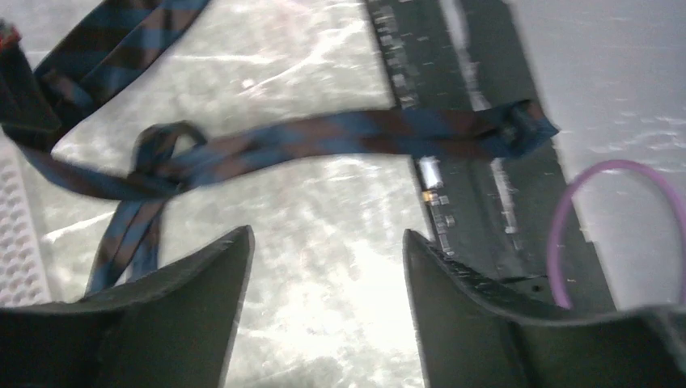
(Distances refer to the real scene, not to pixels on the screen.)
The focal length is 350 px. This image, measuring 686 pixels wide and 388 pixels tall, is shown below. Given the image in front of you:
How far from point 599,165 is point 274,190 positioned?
0.989ft

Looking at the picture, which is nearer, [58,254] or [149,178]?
[149,178]

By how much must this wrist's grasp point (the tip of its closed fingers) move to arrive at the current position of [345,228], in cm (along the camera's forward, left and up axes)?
(20.0, -1.0, -1.5)

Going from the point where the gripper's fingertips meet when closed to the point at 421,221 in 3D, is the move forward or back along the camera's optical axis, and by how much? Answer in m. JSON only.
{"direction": "forward", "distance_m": 0.187}

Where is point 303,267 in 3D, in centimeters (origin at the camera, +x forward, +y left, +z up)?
(35.8, 3.9, -7.3)

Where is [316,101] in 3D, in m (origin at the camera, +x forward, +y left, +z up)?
(0.351, 0.026, 0.095)

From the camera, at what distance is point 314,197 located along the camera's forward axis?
0.354 meters

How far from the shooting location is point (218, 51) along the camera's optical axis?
1.209 feet

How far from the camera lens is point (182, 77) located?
377 mm

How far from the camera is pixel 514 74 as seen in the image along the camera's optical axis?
313 mm

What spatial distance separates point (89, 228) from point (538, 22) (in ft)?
1.696

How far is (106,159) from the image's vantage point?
396 mm

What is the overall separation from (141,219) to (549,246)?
413mm

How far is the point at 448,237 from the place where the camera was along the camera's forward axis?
13.04 inches

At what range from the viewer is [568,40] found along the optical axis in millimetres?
305

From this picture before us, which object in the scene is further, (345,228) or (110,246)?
(110,246)

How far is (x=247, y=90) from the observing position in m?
0.364

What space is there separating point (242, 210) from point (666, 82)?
15.89 inches

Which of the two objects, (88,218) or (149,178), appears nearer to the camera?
(149,178)

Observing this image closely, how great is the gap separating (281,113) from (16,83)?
0.685 ft

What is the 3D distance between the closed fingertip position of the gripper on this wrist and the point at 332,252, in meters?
0.207

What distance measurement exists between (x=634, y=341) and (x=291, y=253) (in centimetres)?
33.4

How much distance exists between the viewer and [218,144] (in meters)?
0.364

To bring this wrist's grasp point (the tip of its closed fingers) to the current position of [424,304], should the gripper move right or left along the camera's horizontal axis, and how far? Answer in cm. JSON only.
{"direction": "right", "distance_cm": 3.5}

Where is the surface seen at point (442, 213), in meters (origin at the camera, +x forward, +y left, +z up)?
(0.331, -0.096, -0.017)
